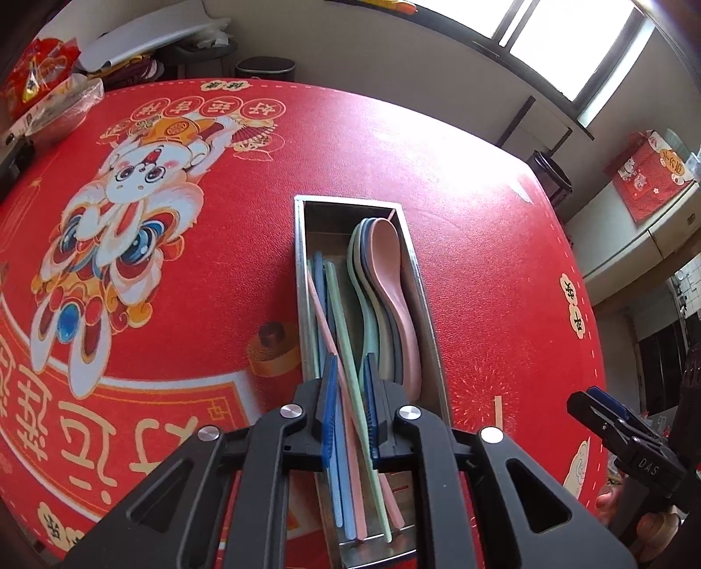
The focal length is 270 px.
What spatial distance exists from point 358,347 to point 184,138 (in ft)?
1.118

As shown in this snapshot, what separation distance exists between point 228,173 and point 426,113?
46.43 inches

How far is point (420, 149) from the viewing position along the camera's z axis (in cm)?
37.5

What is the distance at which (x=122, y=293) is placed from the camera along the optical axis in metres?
0.173

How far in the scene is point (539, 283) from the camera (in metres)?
0.313

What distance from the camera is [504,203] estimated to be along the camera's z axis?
0.376 metres

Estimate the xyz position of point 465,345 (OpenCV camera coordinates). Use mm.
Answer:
(111, 51, 236)

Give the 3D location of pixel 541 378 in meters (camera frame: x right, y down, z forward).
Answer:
(0.225, 0.101, 0.243)

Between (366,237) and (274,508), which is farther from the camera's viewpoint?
(366,237)

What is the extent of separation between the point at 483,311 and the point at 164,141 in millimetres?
452

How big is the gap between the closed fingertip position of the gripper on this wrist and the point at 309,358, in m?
0.035

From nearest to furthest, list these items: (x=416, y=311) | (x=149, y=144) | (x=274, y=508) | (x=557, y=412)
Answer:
(x=274, y=508), (x=416, y=311), (x=557, y=412), (x=149, y=144)

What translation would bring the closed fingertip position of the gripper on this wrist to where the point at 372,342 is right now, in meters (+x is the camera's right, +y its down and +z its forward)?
(0.017, 0.002, 0.061)

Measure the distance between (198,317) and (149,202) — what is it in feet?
0.496

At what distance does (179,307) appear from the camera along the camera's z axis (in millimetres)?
185

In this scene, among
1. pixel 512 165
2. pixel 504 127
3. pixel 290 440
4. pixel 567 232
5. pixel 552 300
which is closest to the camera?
pixel 290 440

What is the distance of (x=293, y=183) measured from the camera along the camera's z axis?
0.893 ft

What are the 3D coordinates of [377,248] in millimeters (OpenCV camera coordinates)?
(23, -33, 207)

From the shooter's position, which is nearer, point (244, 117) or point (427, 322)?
point (427, 322)

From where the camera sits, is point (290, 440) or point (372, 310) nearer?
point (290, 440)

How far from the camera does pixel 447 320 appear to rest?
0.243 metres

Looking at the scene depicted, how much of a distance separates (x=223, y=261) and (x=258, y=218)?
56 mm

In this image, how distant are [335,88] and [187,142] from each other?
100.3 cm

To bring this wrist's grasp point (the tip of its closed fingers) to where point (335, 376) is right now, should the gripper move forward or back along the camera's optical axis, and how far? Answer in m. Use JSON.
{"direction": "back", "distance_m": 0.026}

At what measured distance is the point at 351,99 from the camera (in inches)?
16.08

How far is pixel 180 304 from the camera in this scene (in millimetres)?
186

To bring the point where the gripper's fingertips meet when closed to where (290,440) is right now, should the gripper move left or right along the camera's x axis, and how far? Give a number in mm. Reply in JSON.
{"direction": "left", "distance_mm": 17}
